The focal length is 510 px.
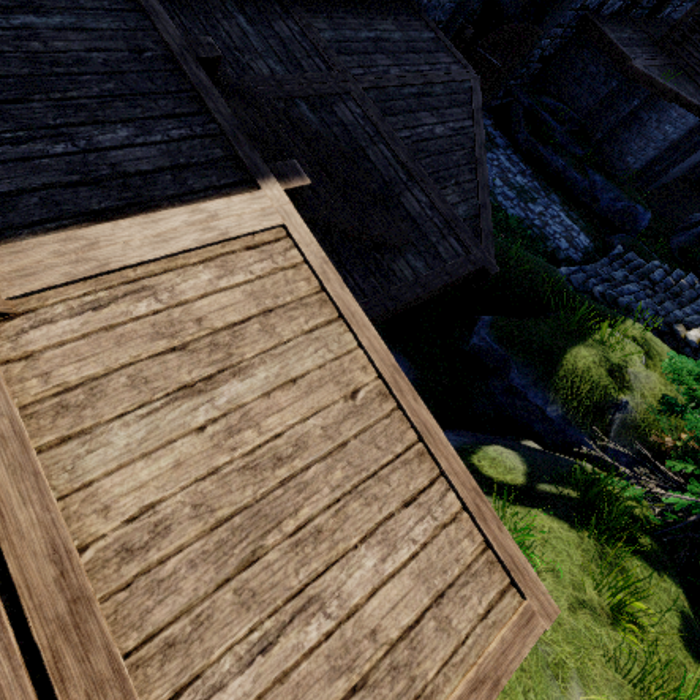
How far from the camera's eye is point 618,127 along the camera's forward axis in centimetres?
1778

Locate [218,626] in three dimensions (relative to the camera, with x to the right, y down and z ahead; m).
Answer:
(-0.58, 1.18, 2.31)

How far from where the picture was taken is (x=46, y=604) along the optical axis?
1953mm

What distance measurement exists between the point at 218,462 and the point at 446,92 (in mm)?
9291

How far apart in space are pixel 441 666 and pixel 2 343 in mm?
2651

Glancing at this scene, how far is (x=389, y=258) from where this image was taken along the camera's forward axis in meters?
6.75

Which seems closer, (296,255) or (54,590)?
(54,590)

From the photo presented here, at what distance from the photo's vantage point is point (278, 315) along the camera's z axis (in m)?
3.11

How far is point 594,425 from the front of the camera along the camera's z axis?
8.25 meters

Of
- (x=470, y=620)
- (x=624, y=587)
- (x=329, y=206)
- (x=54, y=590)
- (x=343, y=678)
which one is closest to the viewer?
(x=54, y=590)

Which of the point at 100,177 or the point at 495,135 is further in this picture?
the point at 495,135

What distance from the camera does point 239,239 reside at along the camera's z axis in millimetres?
3211

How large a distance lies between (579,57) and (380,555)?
65.1 ft

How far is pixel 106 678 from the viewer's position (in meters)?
1.96

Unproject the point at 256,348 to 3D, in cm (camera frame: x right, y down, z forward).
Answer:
(-56, -2, 295)

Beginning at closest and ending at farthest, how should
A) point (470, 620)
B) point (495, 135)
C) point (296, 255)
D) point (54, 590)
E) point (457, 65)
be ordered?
point (54, 590), point (470, 620), point (296, 255), point (457, 65), point (495, 135)

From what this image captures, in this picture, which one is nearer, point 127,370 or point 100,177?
point 127,370

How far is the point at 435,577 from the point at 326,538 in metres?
0.66

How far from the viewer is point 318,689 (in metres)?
2.41

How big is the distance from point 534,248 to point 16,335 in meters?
11.9

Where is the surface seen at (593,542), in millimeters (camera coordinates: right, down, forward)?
(2645, 2068, 6026)

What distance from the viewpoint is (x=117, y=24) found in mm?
3520

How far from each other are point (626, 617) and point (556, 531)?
0.97 metres
